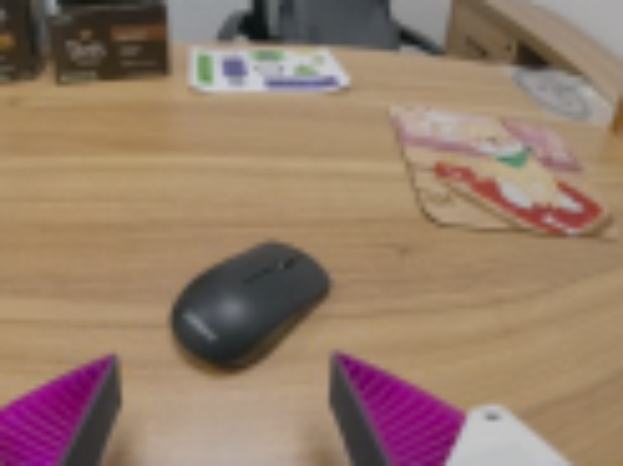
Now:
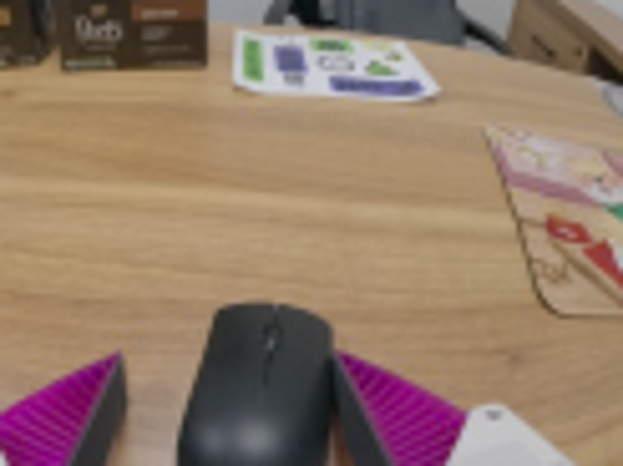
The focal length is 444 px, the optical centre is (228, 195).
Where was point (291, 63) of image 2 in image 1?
[234, 70]
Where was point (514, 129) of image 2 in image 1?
[415, 106]
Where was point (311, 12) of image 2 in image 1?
[259, 30]
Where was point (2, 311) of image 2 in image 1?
[34, 238]
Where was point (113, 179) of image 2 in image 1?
[106, 153]
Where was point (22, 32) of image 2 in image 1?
[22, 53]
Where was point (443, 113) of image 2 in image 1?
[354, 99]
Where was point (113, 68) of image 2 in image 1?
[97, 79]
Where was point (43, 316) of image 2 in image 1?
[64, 237]
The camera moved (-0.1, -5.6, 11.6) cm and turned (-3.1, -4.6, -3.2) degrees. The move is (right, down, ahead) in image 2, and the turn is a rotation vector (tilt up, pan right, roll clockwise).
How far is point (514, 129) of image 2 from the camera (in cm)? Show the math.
Same point in image 1: (415, 106)
Lens distortion: too large to triangulate
Depth by eye ≈ 35.5 cm
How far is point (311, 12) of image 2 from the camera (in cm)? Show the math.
Same point in image 1: (259, 30)
Lens distortion: too large to triangulate
Depth by eye ≈ 110.5 cm
